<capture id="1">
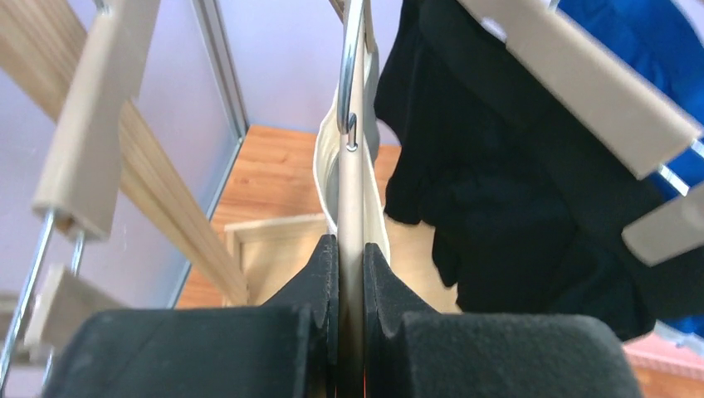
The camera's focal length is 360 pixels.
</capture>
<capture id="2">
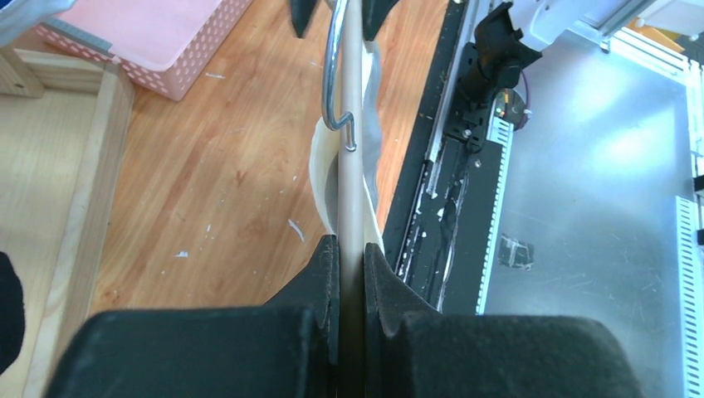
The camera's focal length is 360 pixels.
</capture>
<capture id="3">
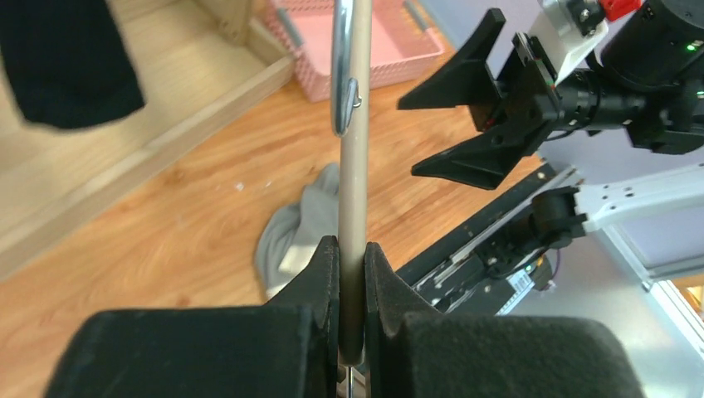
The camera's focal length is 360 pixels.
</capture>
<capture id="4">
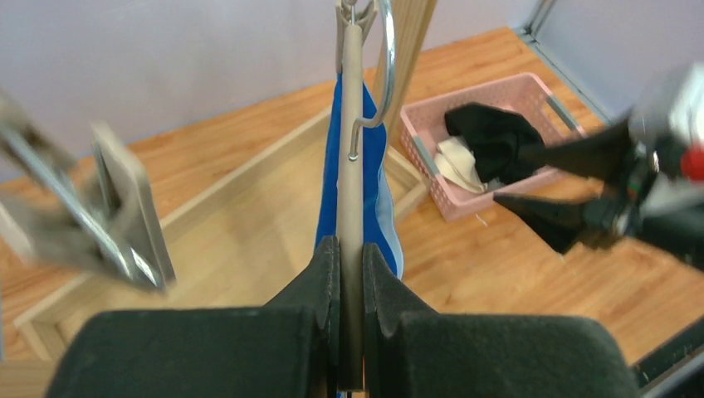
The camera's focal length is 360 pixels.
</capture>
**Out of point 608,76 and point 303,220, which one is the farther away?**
Point 608,76

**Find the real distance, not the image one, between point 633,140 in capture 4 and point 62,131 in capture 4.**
Roughly 75.2 centimetres

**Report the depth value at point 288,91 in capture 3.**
Roughly 61.5 centimetres

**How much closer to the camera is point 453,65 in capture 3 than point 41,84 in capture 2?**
9.3 centimetres

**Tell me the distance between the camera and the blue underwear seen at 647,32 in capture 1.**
Roughly 29.2 centimetres

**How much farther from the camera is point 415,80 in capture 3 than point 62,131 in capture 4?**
17.9 centimetres

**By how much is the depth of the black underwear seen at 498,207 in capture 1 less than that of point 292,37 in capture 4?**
35.2 centimetres

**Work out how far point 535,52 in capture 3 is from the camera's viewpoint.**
Roughly 28.4 centimetres

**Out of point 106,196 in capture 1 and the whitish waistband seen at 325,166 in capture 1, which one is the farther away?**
The whitish waistband seen at 325,166 in capture 1

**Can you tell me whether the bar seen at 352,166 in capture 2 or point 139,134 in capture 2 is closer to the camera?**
The bar seen at 352,166 in capture 2

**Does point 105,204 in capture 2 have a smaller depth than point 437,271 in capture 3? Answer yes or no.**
Yes

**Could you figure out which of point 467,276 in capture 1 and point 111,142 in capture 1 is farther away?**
Point 467,276 in capture 1

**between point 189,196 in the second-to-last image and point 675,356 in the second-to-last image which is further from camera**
Point 675,356 in the second-to-last image

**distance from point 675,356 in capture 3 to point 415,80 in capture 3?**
Roughly 77.4 centimetres

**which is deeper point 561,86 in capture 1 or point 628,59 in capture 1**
Point 628,59 in capture 1

